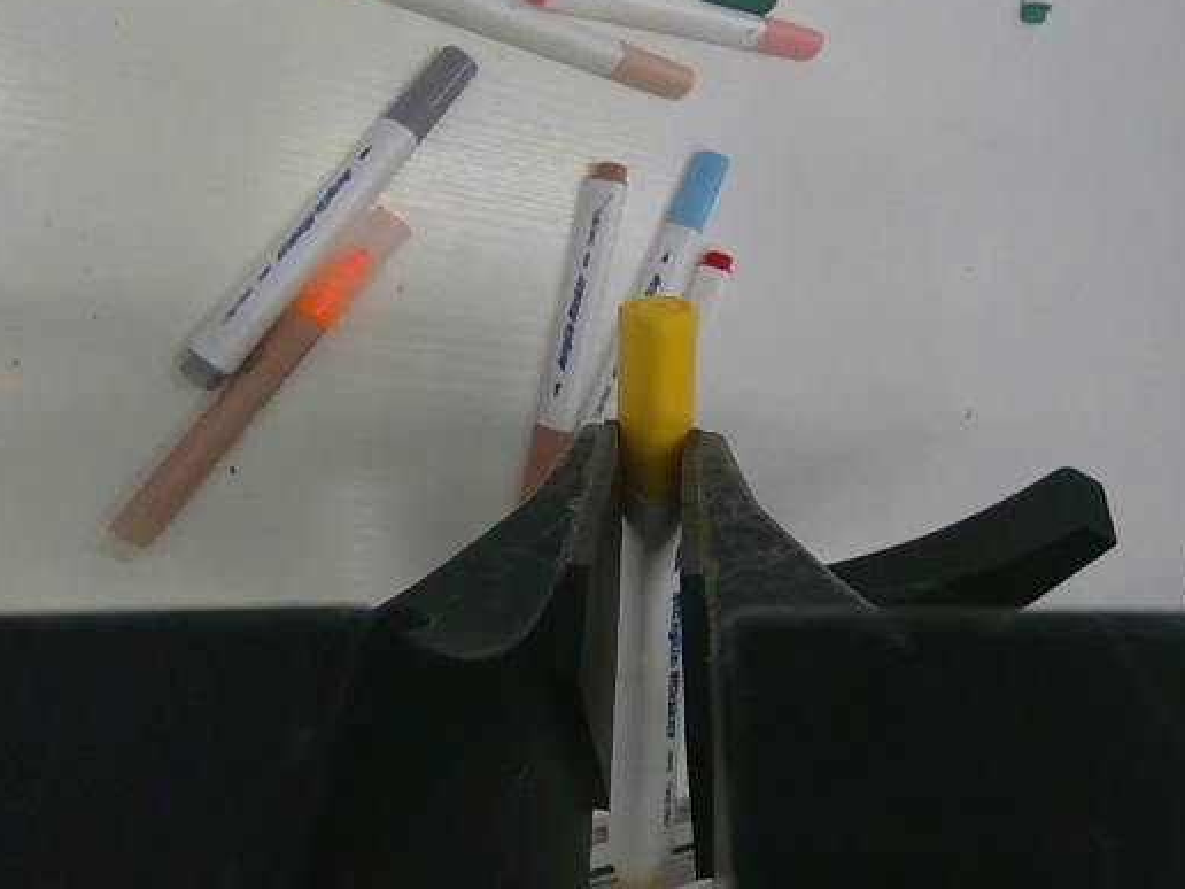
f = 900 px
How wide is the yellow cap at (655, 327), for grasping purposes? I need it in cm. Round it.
Approx. 1 centimetre.

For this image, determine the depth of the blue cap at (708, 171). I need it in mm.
Approx. 328 millimetres.

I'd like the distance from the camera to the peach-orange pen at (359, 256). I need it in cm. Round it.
Approx. 26 centimetres.

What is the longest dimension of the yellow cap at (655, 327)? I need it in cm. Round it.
Approx. 3 centimetres.

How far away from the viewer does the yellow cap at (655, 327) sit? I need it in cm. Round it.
Approx. 13 centimetres.

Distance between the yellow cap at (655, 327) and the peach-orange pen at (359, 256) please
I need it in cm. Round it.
Approx. 16 centimetres.

